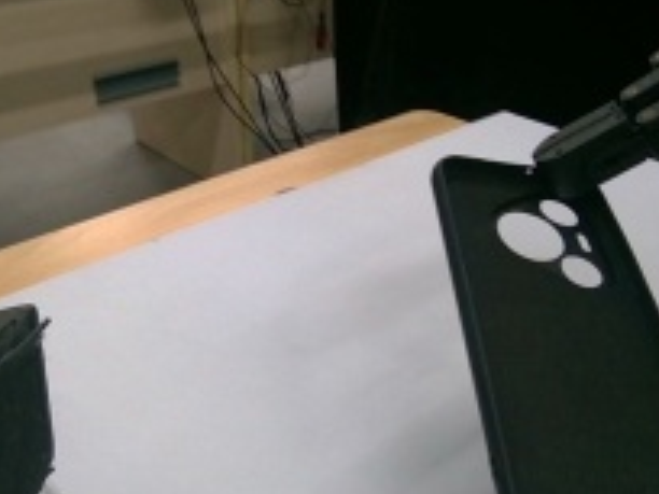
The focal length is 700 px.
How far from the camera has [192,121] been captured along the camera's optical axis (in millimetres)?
1971

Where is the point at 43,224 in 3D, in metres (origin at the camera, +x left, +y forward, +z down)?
(0.731, 1.758, -0.057)

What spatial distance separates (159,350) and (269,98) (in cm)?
159.4

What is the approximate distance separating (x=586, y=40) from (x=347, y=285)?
3.992 ft

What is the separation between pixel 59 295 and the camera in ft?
1.402

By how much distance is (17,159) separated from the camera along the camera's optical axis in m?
2.115

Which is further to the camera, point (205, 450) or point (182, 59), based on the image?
point (182, 59)

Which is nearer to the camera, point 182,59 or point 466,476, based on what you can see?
point 466,476

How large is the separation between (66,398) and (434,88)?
59.19 inches

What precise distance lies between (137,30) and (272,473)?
1.425m

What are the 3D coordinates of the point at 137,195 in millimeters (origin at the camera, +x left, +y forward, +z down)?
(531, 1916, -141)

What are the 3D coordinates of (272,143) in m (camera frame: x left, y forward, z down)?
(0.160, 1.960, -0.284)

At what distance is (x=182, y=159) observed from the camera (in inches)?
82.38

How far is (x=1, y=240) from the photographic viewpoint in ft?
5.542

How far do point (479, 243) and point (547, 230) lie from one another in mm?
244

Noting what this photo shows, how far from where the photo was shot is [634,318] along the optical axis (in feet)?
0.902

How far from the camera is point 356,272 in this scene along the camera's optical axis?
45.7 centimetres

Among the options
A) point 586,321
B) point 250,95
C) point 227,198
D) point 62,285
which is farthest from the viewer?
point 250,95

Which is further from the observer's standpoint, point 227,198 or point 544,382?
point 227,198

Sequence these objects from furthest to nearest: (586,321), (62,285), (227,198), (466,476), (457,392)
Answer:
1. (227,198)
2. (62,285)
3. (457,392)
4. (466,476)
5. (586,321)

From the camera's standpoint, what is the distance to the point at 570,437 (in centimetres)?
22.5

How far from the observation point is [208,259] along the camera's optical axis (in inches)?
18.47

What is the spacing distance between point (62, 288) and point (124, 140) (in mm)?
1915
